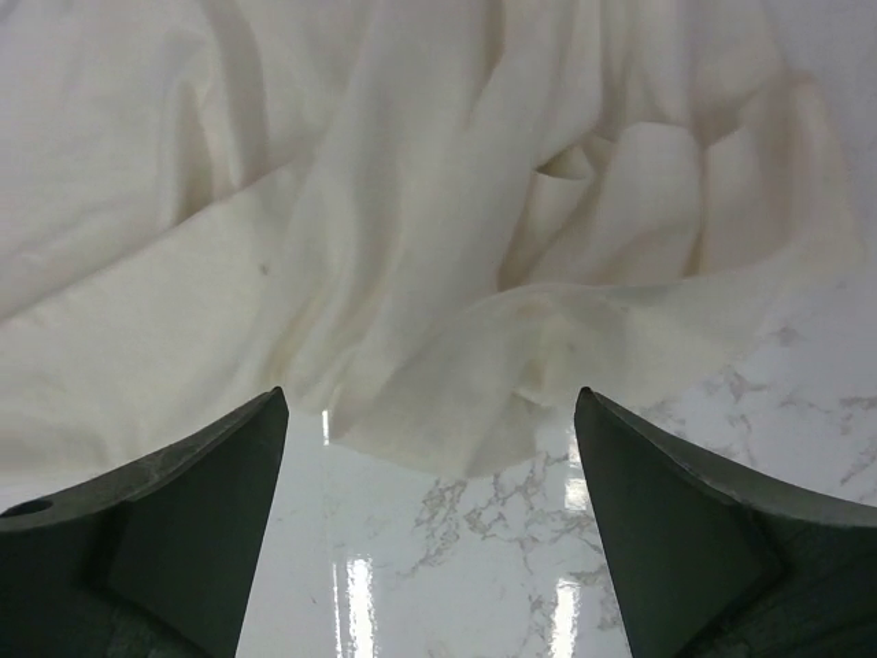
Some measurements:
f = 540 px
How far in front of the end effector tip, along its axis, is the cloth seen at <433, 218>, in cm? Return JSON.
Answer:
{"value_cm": 10}
